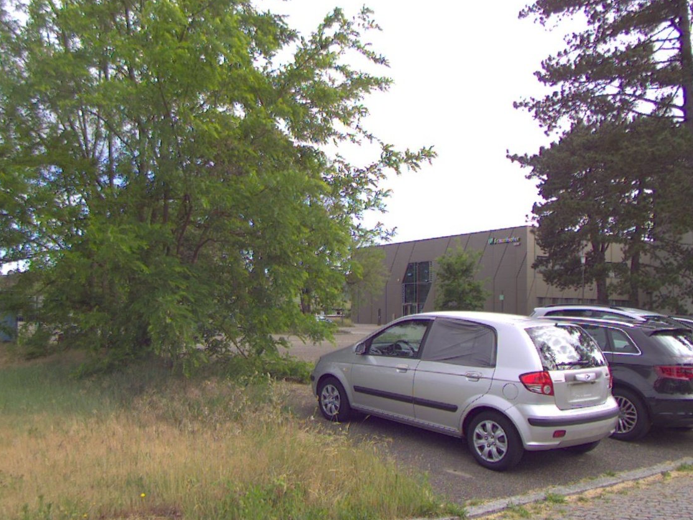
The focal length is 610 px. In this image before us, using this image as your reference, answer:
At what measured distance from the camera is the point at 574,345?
713 centimetres

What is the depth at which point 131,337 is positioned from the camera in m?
9.73

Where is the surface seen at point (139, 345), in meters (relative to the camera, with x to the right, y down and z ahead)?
(-3.21, 1.27, 9.15)

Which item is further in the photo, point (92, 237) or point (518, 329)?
point (92, 237)

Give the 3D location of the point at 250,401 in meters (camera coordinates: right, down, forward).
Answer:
(-1.18, 1.68, 7.38)

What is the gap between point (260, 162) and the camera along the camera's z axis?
945 centimetres

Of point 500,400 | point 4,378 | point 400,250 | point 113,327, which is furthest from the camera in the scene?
point 400,250

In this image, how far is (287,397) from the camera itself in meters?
9.30

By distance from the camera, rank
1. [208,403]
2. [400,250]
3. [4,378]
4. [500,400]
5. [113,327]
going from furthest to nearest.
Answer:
[400,250] → [113,327] → [4,378] → [208,403] → [500,400]

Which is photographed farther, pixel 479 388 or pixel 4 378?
pixel 4 378

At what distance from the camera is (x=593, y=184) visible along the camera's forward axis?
2841 centimetres

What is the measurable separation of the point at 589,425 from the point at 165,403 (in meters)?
4.75

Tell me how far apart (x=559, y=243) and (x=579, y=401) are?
157 ft

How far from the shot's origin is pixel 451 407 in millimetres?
6558

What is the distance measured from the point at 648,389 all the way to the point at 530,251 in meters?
59.3

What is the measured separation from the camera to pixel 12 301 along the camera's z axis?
1114 centimetres

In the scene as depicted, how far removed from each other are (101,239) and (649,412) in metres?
6.92

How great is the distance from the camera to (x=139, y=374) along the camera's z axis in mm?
8862

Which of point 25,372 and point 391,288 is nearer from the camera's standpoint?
point 25,372

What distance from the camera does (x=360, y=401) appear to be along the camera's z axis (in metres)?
7.72

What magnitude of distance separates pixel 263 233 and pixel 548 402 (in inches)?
174

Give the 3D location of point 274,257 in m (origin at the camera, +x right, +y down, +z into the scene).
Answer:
(-1.07, -0.03, 8.93)

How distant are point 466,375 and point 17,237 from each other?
1094cm
